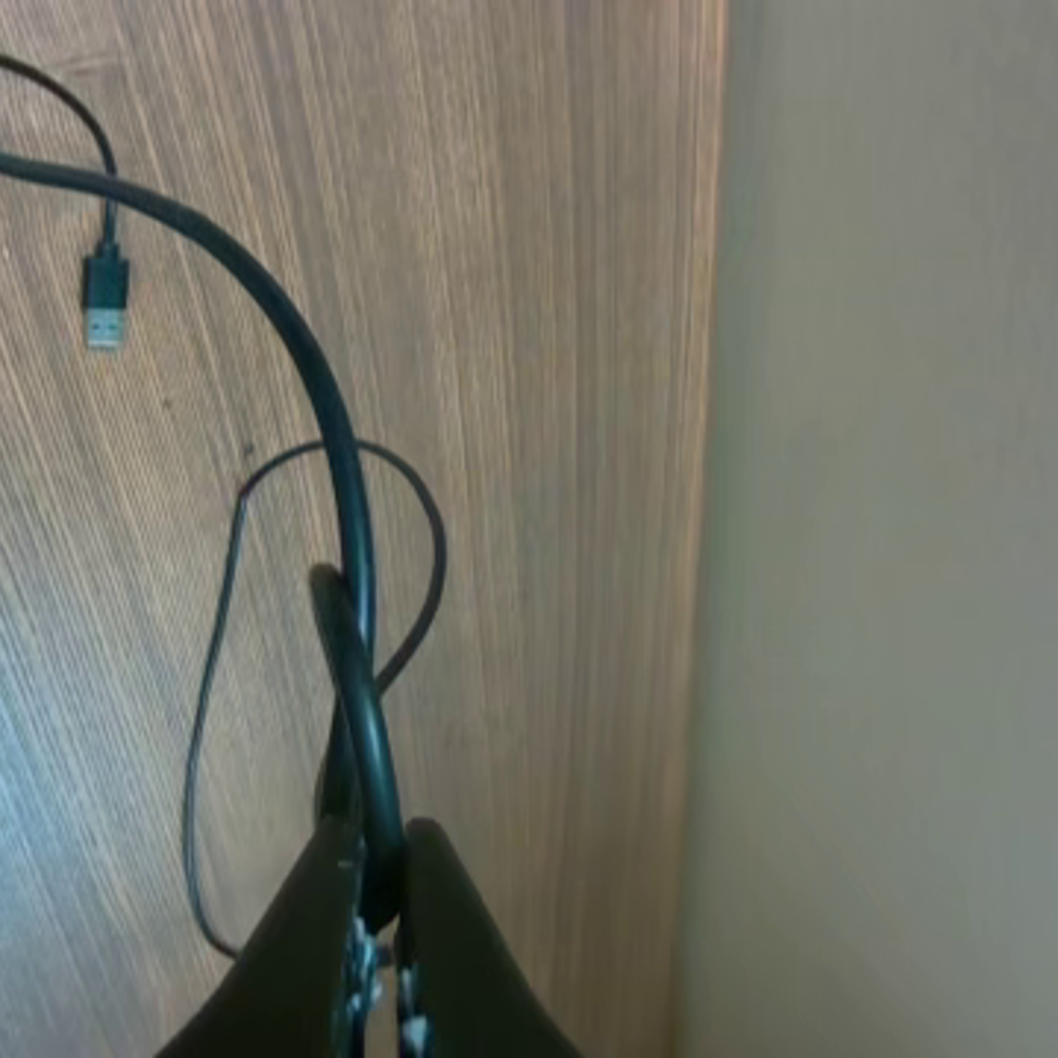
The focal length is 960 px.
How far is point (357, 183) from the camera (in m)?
0.362
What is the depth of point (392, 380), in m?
0.405
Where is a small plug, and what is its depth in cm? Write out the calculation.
Position in the image: (104, 268)
Edges: (105, 242), (105, 348)
Size in the image = 348 - 242 = 106 px
Physical size: about 3.6 cm
Depth = focal length * physical size / size in the image = 960 * 3.6 / 106 = 32.6 cm
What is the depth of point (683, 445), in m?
0.525
